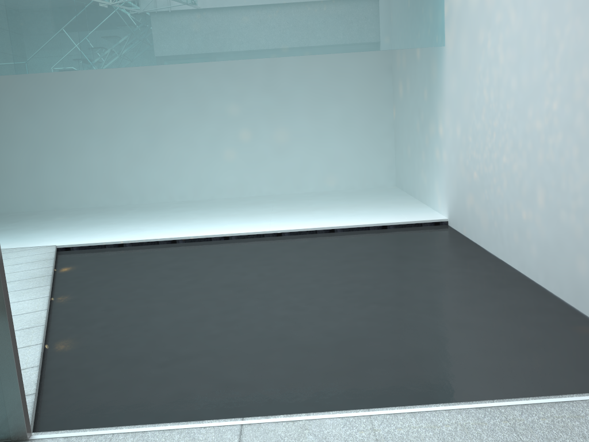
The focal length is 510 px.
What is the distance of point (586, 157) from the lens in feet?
8.26

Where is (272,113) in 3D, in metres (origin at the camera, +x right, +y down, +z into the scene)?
(-0.30, -1.21, 6.88)

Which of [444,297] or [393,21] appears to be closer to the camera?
[444,297]

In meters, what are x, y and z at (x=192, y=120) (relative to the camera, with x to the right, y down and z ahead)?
(-1.38, -1.12, 6.88)

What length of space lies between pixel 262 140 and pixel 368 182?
1.58m

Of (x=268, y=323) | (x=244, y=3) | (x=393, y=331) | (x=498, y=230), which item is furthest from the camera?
(x=244, y=3)

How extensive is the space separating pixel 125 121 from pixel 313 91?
8.38 ft

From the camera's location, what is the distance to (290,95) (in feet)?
22.5

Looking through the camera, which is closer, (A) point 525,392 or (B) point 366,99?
(A) point 525,392

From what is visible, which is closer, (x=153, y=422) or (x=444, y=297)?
(x=153, y=422)

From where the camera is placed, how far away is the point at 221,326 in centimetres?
278

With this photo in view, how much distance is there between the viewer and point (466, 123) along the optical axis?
13.6 ft

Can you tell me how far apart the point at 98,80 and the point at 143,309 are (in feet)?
15.2

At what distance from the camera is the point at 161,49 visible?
4520 mm

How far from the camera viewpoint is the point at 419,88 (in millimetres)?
5507

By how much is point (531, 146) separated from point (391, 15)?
6.63 feet

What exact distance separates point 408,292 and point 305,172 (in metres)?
4.08

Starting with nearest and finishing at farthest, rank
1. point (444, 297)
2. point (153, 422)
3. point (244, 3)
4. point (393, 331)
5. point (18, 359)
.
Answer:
1. point (18, 359)
2. point (153, 422)
3. point (393, 331)
4. point (444, 297)
5. point (244, 3)

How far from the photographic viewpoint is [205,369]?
2307 mm

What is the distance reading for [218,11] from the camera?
176 inches

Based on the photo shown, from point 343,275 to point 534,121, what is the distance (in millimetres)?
1545

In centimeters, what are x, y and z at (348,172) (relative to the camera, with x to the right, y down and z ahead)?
(74, -43, 703)

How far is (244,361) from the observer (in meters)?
2.36
